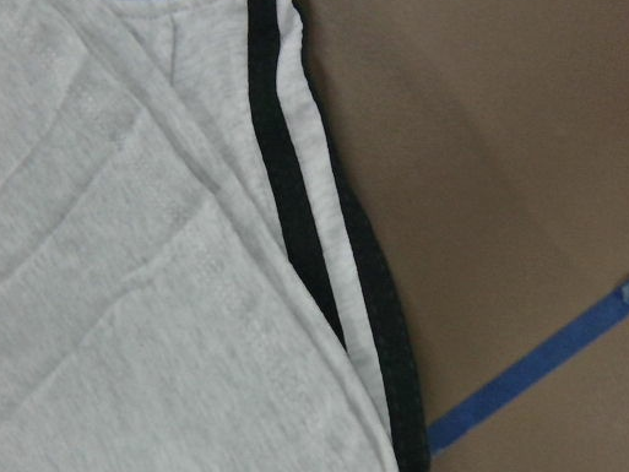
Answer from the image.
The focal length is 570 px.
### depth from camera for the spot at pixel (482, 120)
0.194 metres

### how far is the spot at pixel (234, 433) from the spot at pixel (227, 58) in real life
0.134 metres

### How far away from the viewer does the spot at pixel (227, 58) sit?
0.206 metres

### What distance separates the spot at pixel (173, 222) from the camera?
0.205 metres

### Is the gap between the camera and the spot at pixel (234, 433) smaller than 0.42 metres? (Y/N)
Y

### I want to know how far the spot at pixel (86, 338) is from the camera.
0.214 metres

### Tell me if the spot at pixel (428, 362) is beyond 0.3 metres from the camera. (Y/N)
N

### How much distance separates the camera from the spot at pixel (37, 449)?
0.217 metres

